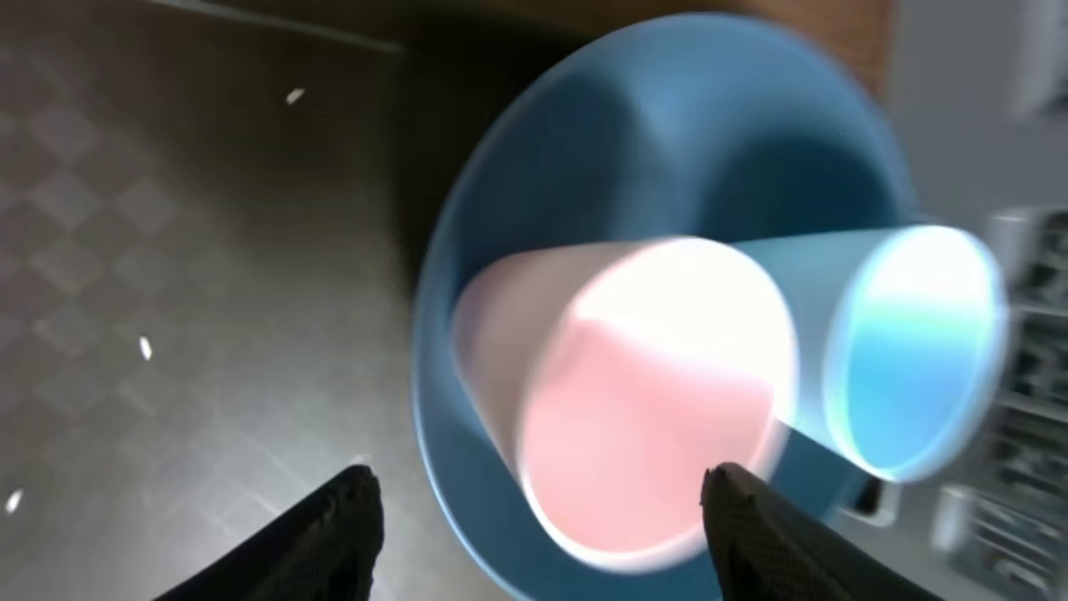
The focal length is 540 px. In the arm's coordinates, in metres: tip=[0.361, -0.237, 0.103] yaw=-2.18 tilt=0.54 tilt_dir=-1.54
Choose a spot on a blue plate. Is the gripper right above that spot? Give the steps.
Blue plate: pixel (698, 132)
Spot straight below the gripper: (430, 383)
Gap right in the picture ~ 0.106 m
Gap up in the picture ~ 0.082 m
Picture right, in the arm's axes = (cos(yaw), sin(yaw)) = (cos(-2.18), sin(-2.18)) = (-0.572, -0.820)
Picture up, in the arm's axes = (-sin(yaw), cos(yaw)) = (0.820, -0.572)
Move = gap right * picture right + gap up * picture up = 0.106 * (-0.572, -0.820) + 0.082 * (0.820, -0.572) = (0.007, -0.134) m
New position = tip + move = (0.361, -0.237) + (0.007, -0.134) = (0.368, -0.371) m
Distance to move = sqrt(0.007**2 + (-0.134)**2) = 0.134 m
Lined up (within 0.02 m)? 0.134 >= 0.02, so no
